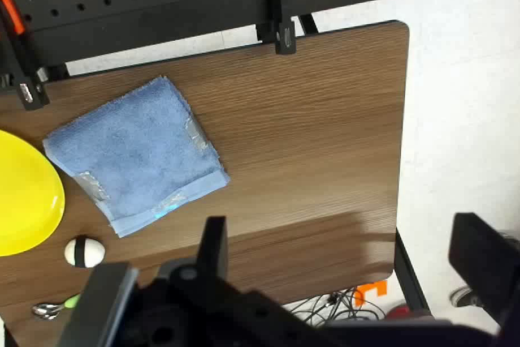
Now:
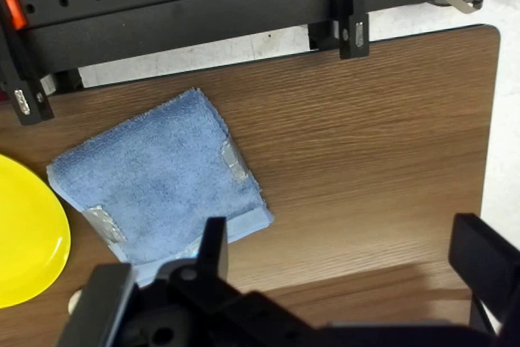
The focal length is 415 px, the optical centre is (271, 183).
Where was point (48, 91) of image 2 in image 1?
[42, 80]
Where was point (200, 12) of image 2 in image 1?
[164, 17]
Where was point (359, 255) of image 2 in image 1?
[302, 207]
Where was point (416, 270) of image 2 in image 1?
[350, 218]
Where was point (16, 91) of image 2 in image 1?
[21, 85]
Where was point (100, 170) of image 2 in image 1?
[88, 143]
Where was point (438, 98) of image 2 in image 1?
[361, 81]
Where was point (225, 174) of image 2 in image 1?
[189, 144]
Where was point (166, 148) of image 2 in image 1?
[140, 125]
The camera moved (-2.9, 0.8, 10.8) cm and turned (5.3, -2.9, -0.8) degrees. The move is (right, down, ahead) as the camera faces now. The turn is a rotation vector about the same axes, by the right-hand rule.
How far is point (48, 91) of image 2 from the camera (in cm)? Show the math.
Same point in image 1: (42, 80)
Lens distortion: small
Without the rotation = (42, 80) rotated by (-5.3, 2.9, 0.8) degrees = (74, 119)
Parallax in y = 119 − 91 = 28 px
Pixels from centre = 119 − 183 = -64 px
Depth = (focal length × move down − pixels from centre × move ahead) / parallax = (415 × 0.8 − (-64) × 10.8) / 28 = (332 − (-691.2)) / 28 = 1023.2 / 28 = 36.5 cm
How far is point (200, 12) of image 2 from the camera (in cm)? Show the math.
Same point in image 1: (164, 17)
Lens distortion: small
Without the rotation = (164, 17) rotated by (-5.3, 2.9, 0.8) degrees = (191, 60)
Parallax in y = 60 − 12 = 48 px
Pixels from centre = 60 − 183 = -123 px
Depth = (focal length × move down − pixels from centre × move ahead) / parallax = (415 × 0.8 − (-123) × 10.8) / 48 = (332 − (-1328.4)) / 48 = 1660.4 / 48 = 34.6 cm
